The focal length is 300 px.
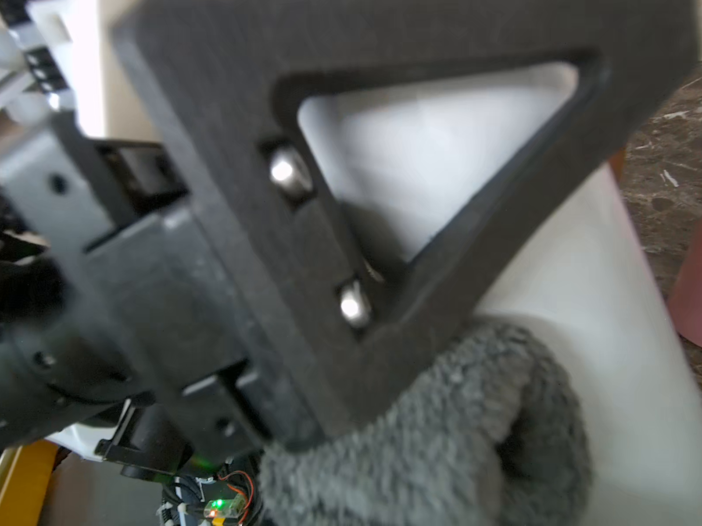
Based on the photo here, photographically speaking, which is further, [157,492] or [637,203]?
[157,492]

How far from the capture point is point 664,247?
300 mm

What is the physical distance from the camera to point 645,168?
0.35m

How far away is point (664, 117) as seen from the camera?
0.38 m

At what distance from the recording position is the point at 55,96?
0.246 feet

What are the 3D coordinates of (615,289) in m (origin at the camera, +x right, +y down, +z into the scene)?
(0.056, 0.005, 0.067)

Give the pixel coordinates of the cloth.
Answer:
[435, 433]

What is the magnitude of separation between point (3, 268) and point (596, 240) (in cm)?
14.9

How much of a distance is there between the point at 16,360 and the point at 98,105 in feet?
0.23

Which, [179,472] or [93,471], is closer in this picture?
[179,472]

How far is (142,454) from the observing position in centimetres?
26.9

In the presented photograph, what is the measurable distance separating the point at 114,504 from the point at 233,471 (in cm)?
24.4

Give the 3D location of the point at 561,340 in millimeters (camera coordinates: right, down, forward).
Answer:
(45, 16, 67)

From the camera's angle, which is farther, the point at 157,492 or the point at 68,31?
the point at 157,492

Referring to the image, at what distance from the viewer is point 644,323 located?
2.77 inches

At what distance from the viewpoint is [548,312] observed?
2.60 inches

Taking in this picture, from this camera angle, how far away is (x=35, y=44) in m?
0.07

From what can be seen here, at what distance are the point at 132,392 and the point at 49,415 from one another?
0.99 inches
